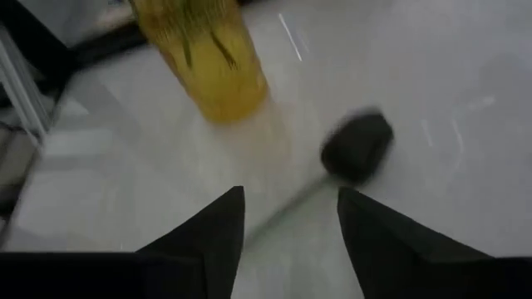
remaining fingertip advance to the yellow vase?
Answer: Around 8.8 centimetres forward.
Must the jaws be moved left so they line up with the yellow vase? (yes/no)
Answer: Yes.
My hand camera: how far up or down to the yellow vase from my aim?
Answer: Looks like 5.4 centimetres up.
